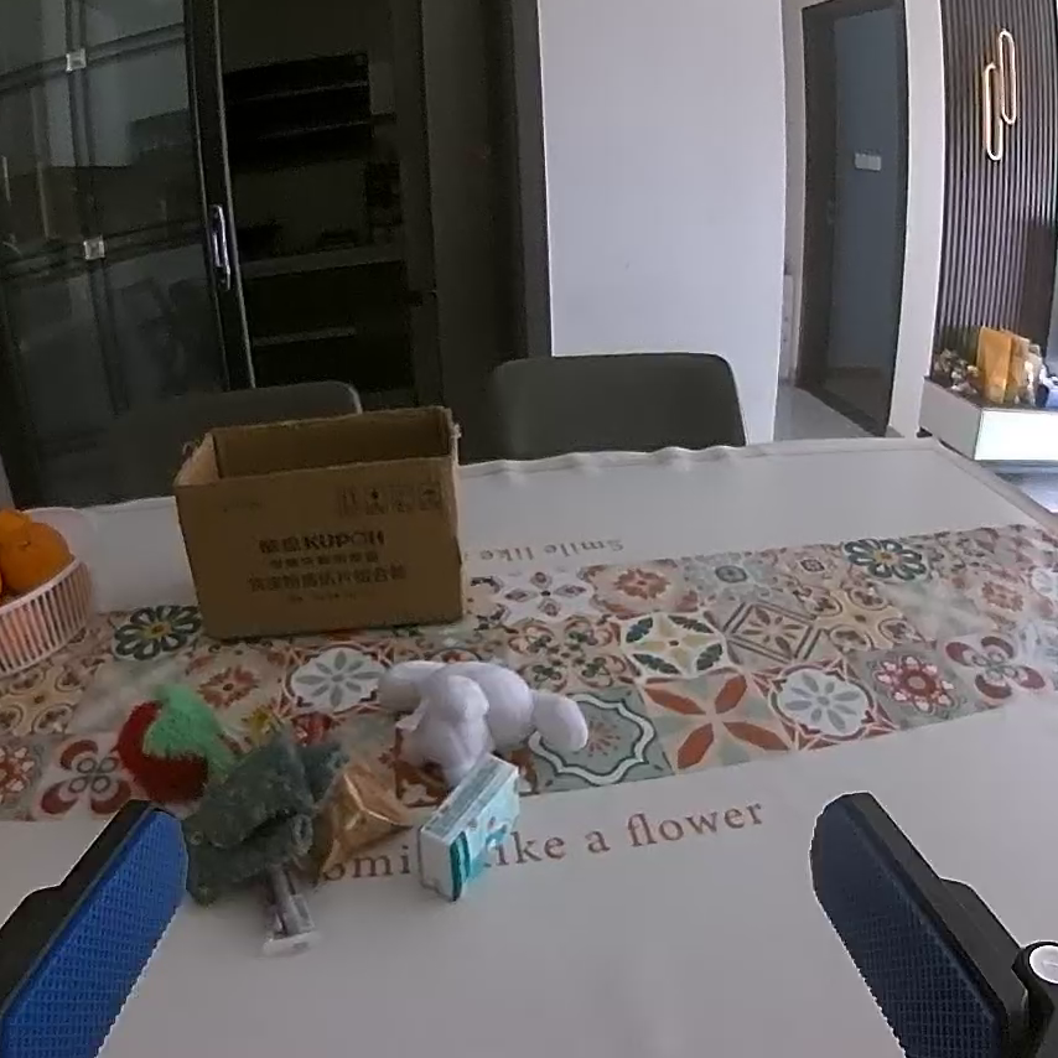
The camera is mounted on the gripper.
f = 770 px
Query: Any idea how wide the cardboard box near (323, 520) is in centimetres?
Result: ~22.6 cm
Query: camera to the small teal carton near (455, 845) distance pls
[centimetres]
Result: ~38.5 cm
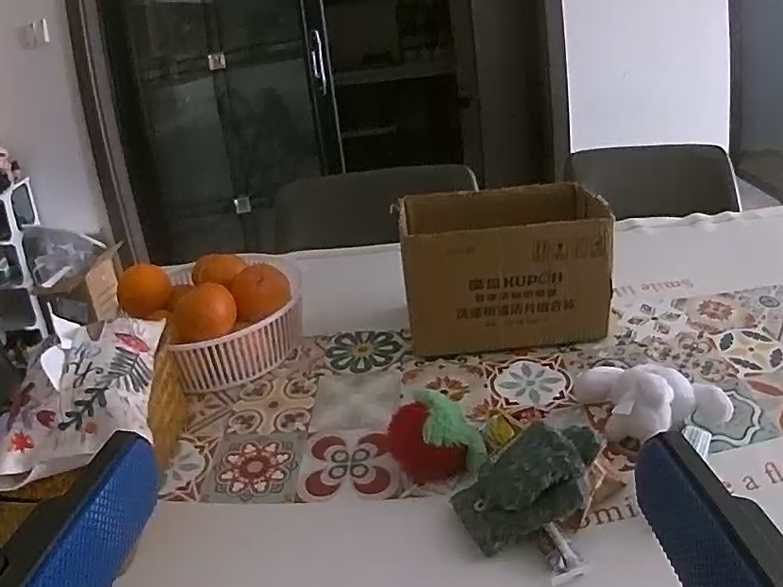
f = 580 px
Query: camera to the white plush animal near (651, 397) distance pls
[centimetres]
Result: ~45.7 cm
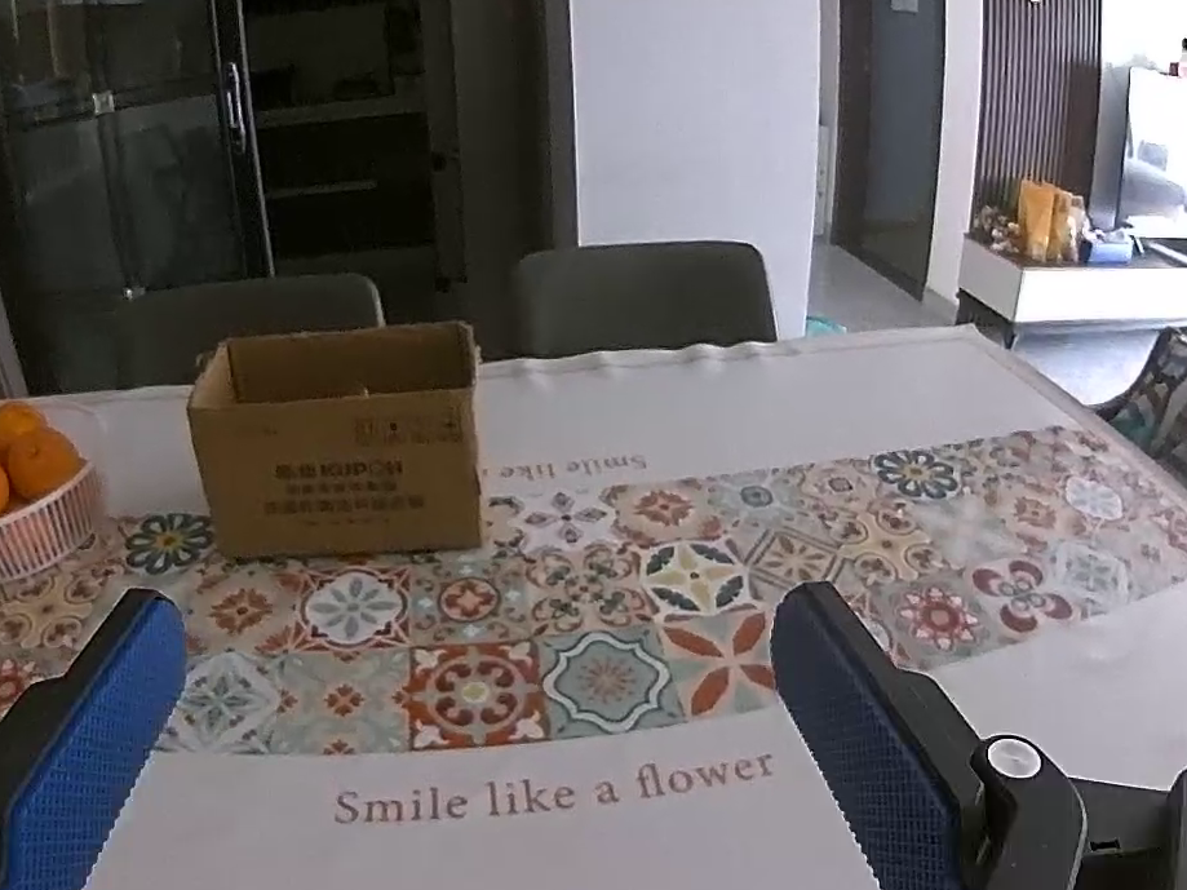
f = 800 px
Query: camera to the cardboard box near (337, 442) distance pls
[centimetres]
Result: ~61.0 cm
